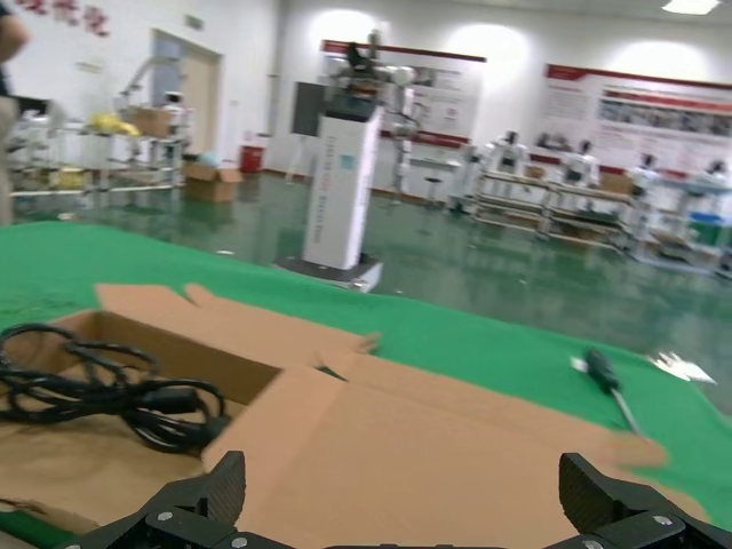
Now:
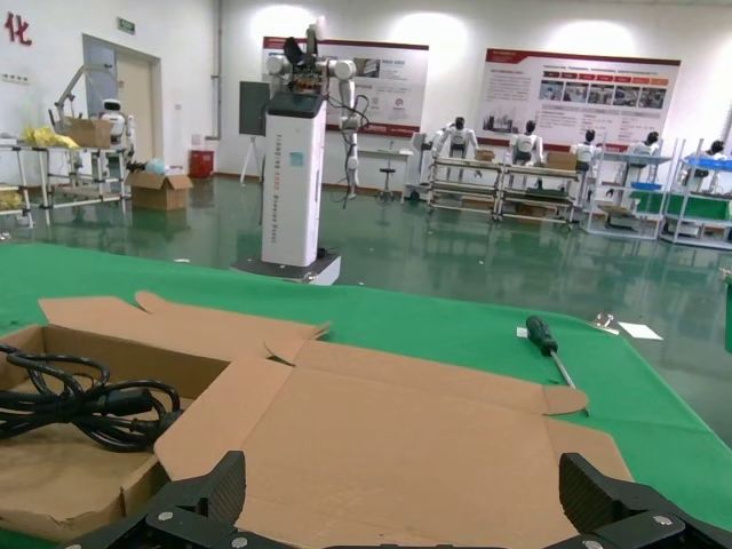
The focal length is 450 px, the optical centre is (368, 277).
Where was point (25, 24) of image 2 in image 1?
[102, 17]
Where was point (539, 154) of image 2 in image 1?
[592, 176]
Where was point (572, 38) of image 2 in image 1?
[638, 58]
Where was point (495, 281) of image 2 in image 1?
[536, 303]
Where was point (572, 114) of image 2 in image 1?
[631, 137]
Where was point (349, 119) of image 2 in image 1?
[402, 126]
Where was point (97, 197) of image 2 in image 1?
[151, 184]
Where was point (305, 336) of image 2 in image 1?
[356, 348]
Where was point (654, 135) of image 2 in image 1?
[718, 164]
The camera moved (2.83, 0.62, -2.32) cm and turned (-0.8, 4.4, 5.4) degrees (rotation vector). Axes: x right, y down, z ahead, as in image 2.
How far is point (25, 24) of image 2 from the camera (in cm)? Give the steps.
In image 1: (102, 17)
Lens distortion: small
With the camera's turn undone = (102, 17) rotated by (0.8, -4.4, -5.4) degrees = (25, 24)
Parallax in x = 25 - 25 = 0 px, too small to triangulate
Depth by eye: about 463.5 cm
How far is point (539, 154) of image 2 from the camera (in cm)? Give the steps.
In image 1: (592, 176)
Lens distortion: small
With the camera's turn undone = (592, 176) rotated by (0.8, -4.4, -5.4) degrees = (541, 154)
Parallax in x = 541 - 539 = 2 px, too small to triangulate
Depth by eye: about 611.9 cm
